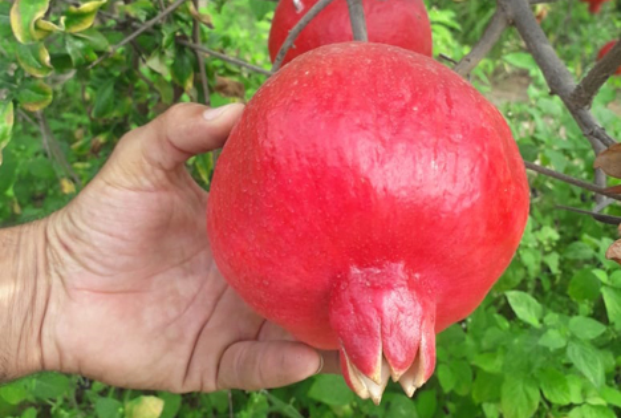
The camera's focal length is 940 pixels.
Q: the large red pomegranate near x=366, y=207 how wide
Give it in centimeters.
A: 12.6
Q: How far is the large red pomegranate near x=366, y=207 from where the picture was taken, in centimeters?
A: 32.2
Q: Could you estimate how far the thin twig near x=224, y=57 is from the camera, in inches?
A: 18.8
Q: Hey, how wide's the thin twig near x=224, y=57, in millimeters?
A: 3
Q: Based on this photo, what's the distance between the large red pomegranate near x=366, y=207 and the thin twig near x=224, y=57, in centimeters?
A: 18.5
